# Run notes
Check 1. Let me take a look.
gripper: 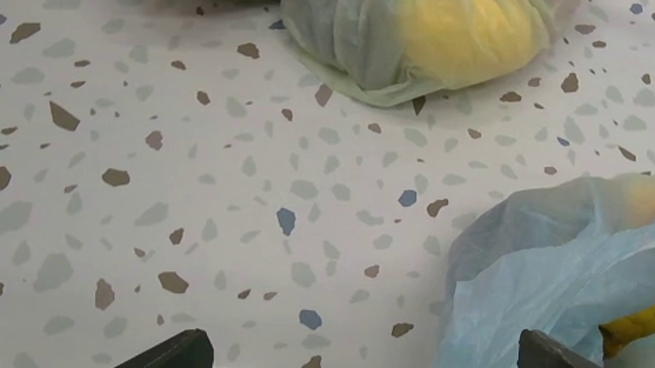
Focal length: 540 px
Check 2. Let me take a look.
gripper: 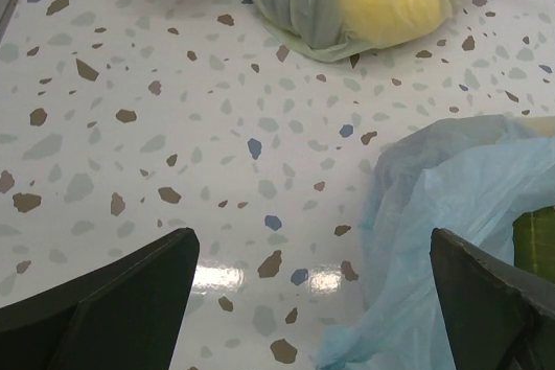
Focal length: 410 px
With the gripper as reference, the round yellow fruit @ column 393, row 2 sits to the right.
